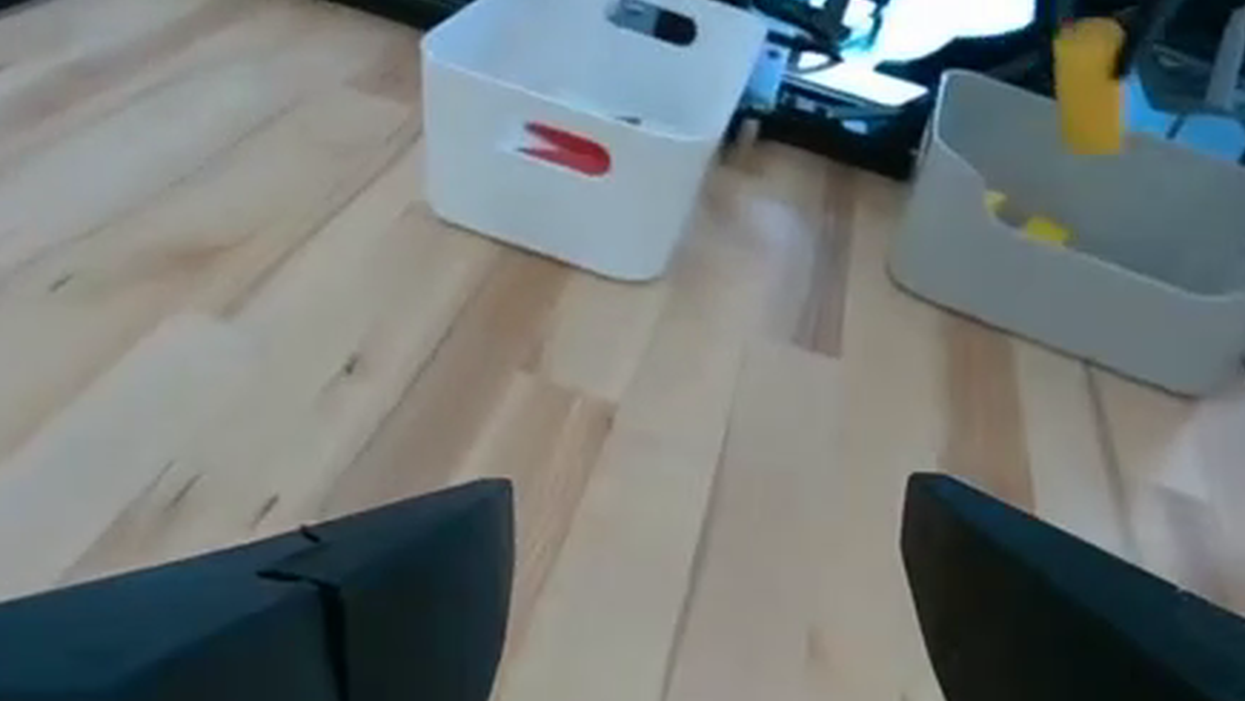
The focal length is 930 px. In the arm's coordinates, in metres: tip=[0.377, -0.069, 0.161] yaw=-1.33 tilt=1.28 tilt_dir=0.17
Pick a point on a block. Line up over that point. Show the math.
Block: pixel (1086, 90)
Spot straight below the gripper: below the image
Error right in the image ≈ 0.220 m
Error up in the image ≈ 0.350 m
Image right, in the arm's axes = (cos(yaw), sin(yaw)) = (cos(-1.33), sin(-1.33)) = (0.238, -0.971)
Image up, in the arm's axes = (-sin(yaw), cos(yaw)) = (0.971, 0.238)
Move = error right × image right + error up × image up = 0.220 × (0.238, -0.971) + 0.350 × (0.971, 0.238) = (0.392, -0.130) m
Target = tip + move = (0.377, -0.069) + (0.392, -0.130) = (0.769, -0.199) m
Length of the move = √(0.392² + (-0.130)²) = 0.413 m
Already lined up (within 0.02 m)? 0.413 ≥ 0.02, so no
